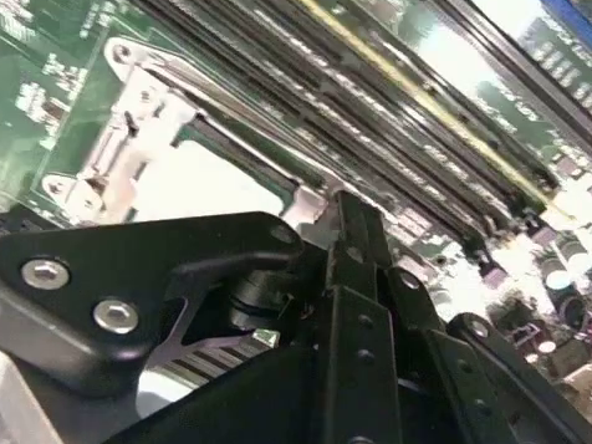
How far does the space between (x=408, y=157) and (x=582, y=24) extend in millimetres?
59

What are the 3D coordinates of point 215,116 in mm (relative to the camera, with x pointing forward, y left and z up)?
(158, 25, 33)

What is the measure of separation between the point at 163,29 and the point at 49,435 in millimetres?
120

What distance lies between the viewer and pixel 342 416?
67 mm

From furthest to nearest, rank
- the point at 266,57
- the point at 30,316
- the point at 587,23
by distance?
the point at 266,57
the point at 587,23
the point at 30,316

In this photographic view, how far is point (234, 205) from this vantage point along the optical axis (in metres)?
0.169

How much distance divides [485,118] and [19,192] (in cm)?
16.4

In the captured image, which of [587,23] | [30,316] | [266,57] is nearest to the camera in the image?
[30,316]

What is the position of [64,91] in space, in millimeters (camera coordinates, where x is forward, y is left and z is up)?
(162, 74, 42)

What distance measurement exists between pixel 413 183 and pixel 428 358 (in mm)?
84

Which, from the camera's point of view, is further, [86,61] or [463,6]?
[86,61]

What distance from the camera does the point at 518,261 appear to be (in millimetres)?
157

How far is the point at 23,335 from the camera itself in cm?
6.7

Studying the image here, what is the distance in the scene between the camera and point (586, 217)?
0.167 metres

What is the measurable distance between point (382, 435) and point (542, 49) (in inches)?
4.90

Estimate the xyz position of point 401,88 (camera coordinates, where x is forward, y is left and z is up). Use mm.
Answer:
(149, -32, 40)

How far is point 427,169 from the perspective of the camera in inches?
6.34

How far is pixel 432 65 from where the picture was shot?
14.6 cm

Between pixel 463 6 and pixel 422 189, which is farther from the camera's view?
pixel 422 189

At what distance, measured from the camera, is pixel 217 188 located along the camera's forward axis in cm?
16.6

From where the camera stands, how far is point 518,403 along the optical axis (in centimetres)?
9.7

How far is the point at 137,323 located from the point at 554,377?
17.9 centimetres

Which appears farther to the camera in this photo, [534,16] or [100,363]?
[534,16]
